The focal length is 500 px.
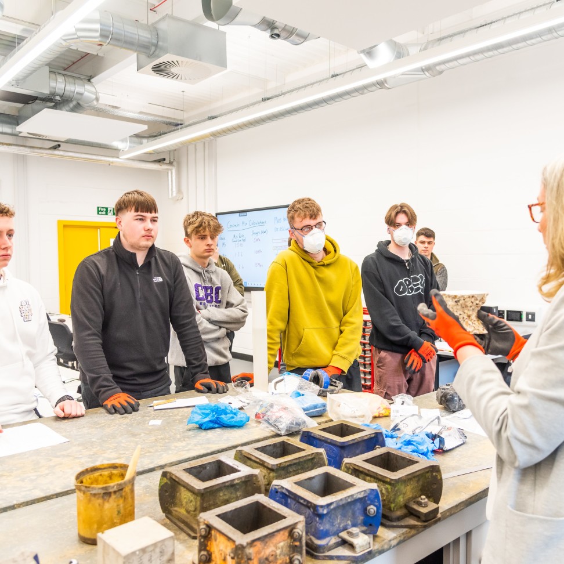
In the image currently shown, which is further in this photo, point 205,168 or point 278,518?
point 205,168

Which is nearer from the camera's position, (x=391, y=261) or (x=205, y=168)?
(x=391, y=261)

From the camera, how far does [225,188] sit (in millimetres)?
7211

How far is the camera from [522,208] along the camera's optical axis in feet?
13.6

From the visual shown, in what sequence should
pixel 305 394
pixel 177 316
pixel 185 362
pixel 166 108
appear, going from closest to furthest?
pixel 305 394, pixel 177 316, pixel 185 362, pixel 166 108

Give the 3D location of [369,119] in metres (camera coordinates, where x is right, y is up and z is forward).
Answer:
(0.94, 1.74, 5.30)

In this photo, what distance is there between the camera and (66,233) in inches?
295

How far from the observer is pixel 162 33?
363 cm

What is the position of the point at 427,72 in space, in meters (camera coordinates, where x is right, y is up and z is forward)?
(1.22, 1.77, 4.19)

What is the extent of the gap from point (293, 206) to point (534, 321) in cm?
254

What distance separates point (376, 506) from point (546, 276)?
0.59 meters

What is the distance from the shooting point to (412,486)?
1155 mm

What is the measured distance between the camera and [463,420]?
5.95ft

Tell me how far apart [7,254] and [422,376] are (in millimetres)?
2177

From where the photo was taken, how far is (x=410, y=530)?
1101 mm

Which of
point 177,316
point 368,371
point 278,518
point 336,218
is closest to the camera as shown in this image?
point 278,518

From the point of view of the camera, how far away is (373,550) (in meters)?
1.02

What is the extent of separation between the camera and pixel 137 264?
7.13ft

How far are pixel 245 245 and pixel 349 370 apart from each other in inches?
172

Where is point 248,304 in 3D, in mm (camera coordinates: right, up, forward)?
(-445, -306, 6633)

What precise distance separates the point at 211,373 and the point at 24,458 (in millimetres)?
1487

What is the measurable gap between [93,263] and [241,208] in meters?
4.95

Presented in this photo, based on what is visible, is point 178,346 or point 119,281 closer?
point 119,281
